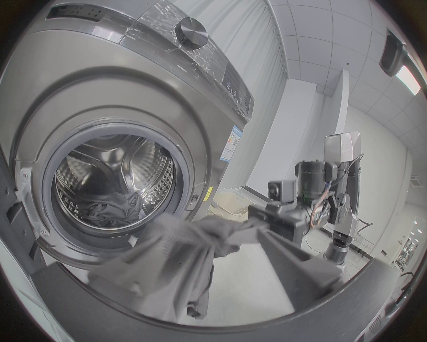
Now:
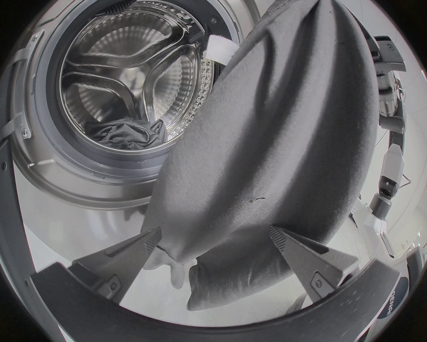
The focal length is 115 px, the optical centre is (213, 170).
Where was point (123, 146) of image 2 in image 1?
[108, 223]
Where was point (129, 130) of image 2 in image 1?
[112, 210]
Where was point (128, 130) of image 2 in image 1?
[111, 210]
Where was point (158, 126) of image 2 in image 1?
[135, 197]
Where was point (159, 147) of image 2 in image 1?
[135, 224]
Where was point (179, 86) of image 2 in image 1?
[153, 156]
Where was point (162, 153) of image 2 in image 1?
[137, 229]
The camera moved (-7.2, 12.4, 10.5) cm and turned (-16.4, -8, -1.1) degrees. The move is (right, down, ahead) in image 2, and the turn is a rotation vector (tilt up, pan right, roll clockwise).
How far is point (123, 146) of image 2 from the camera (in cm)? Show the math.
In image 1: (108, 223)
Lens distortion: too large to triangulate
Depth ≈ 22.3 cm
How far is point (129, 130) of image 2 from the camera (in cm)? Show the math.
In image 1: (112, 210)
Lens distortion: too large to triangulate
Depth ≈ 23.3 cm
